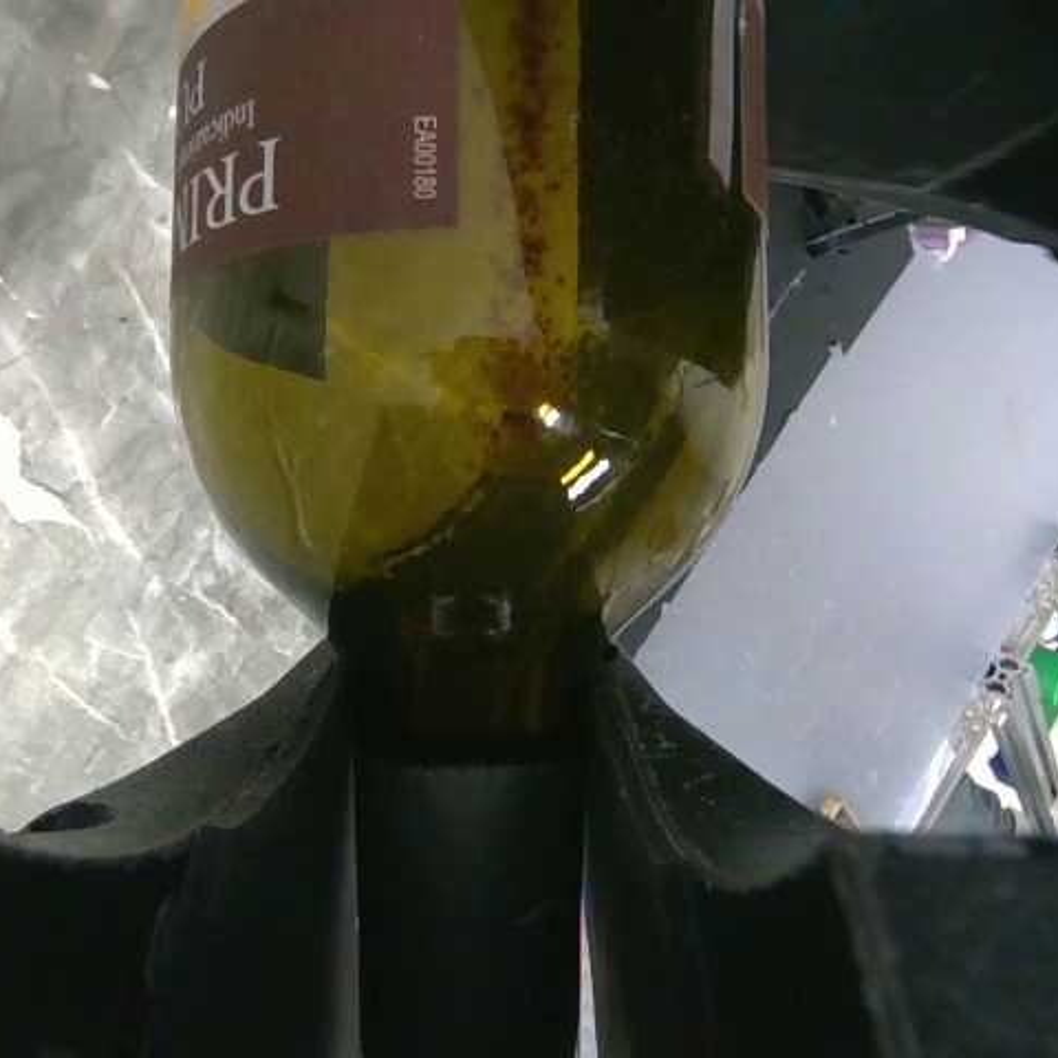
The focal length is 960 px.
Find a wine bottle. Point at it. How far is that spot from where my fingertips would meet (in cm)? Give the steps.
Where the fingertips would meet: at (483, 647), depth ≈ 14.9 cm
Wine bottle: at (468, 166), depth ≈ 9.9 cm
Forward = object depth - fingertip depth = 9.9 - 14.9 = -5.0 cm
Right of the fingertips ≈ 0.0 cm
Down from the fingertips ≈ -5.6 cm
Distance = sqrt(forward^2 + right^2 + down^2) = sqrt((-5.0)^2 + 0.0^2 + (-5.6)^2) = 7.5 cm
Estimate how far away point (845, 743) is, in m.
0.576
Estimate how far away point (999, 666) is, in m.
0.724
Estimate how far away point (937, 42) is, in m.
0.140
